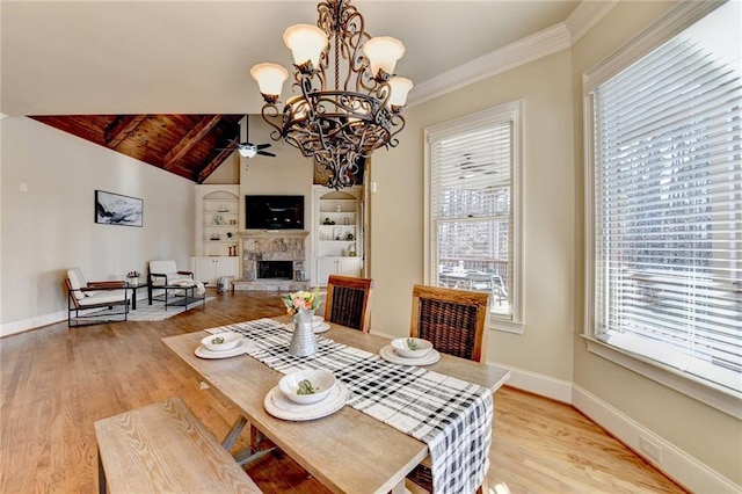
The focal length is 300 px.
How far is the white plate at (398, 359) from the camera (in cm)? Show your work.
Edge pixels: (378, 353), (440, 359)
True size ≈ 28.1 cm
Size in the image = √((440 − 378)² + (359 − 353)²) = 62 px
Depth = focal length × true size ÷ size in the image = 300 × 28.1 ÷ 62 = 136.0 cm
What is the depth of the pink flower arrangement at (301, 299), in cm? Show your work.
Edge pixels: (281, 301), (321, 294)
True size ≈ 18.8 cm
Size in the image = √((321 − 281)² + (301 − 294)²) = 41 px
Depth = focal length × true size ÷ size in the image = 300 × 18.8 ÷ 41 = 137.6 cm
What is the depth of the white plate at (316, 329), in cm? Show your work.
Edge pixels: (284, 329), (330, 327)
True size ≈ 28.1 cm
Size in the image = √((330 − 284)² + (329 − 327)²) = 46 px
Depth = focal length × true size ÷ size in the image = 300 × 28.1 ÷ 46 = 183.3 cm
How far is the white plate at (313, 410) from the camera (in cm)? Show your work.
Edge pixels: (263, 404), (349, 396)
True size ≈ 27.7 cm
Size in the image = √((349 − 263)² + (404 − 396)²) = 86 px
Depth = focal length × true size ÷ size in the image = 300 × 27.7 ÷ 86 = 96.6 cm
